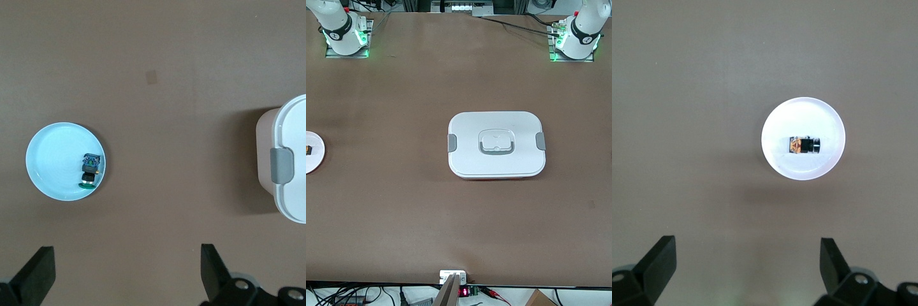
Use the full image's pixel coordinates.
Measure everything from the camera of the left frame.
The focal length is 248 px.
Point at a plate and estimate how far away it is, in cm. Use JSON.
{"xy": [53, 159], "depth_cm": 58.3}
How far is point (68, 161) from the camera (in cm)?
58.4
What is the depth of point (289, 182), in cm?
43.7
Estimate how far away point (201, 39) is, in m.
0.545
